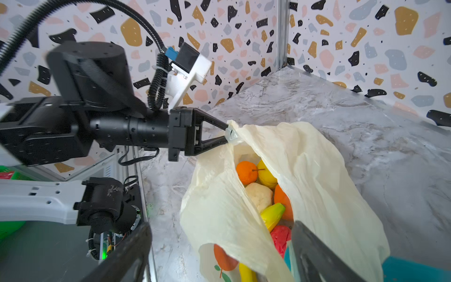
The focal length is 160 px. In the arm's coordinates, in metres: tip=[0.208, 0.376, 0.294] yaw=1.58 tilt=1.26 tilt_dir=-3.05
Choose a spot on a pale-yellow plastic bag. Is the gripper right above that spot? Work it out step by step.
Pale-yellow plastic bag: at (219, 216)
Spot straight below the gripper: (240, 256)
Gap right in the image ≈ -0.021 m
Gap up in the image ≈ 0.037 m
Image right, in the arm's axes = (cos(yaw), sin(yaw)) = (cos(1.58), sin(1.58)) = (-0.009, 1.000)
Image up, in the arm's axes = (-sin(yaw), cos(yaw)) = (-1.000, -0.009)
Move = gap right × image right + gap up × image up = -0.021 × (-0.009, 1.000) + 0.037 × (-1.000, -0.009) = (-0.037, -0.021) m
Target = tip + move = (0.208, 0.376) + (-0.037, -0.021) = (0.171, 0.355) m
Distance to move = √((-0.037)² + (-0.021)²) = 0.043 m
Lined up (within 0.02 m)? 0.043 ≥ 0.02, so no
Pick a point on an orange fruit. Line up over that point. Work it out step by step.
Orange fruit: at (281, 198)
Spot straight below the gripper: (240, 256)
Gap right in the image ≈ 0.069 m
Gap up in the image ≈ 0.109 m
Image right, in the arm's axes = (cos(yaw), sin(yaw)) = (cos(1.58), sin(1.58)) = (-0.009, 1.000)
Image up, in the arm's axes = (-sin(yaw), cos(yaw)) = (-1.000, -0.009)
Move = gap right × image right + gap up × image up = 0.069 × (-0.009, 1.000) + 0.109 × (-1.000, -0.009) = (-0.110, 0.068) m
Target = tip + move = (0.208, 0.376) + (-0.110, 0.068) = (0.098, 0.444) m
Distance to move = √((-0.110)² + 0.068²) = 0.129 m
Lined up to begin with (within 0.02 m)? 0.129 ≥ 0.02, so no
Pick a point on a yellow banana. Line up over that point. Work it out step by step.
Yellow banana: at (271, 213)
Spot straight below the gripper: (240, 256)
Gap right in the image ≈ 0.044 m
Gap up in the image ≈ 0.079 m
Image right, in the arm's axes = (cos(yaw), sin(yaw)) = (cos(1.58), sin(1.58)) = (-0.009, 1.000)
Image up, in the arm's axes = (-sin(yaw), cos(yaw)) = (-1.000, -0.009)
Move = gap right × image right + gap up × image up = 0.044 × (-0.009, 1.000) + 0.079 × (-1.000, -0.009) = (-0.079, 0.043) m
Target = tip + move = (0.208, 0.376) + (-0.079, 0.043) = (0.129, 0.419) m
Distance to move = √((-0.079)² + 0.043²) = 0.090 m
Lined up to begin with (within 0.02 m)? 0.090 ≥ 0.02, so no
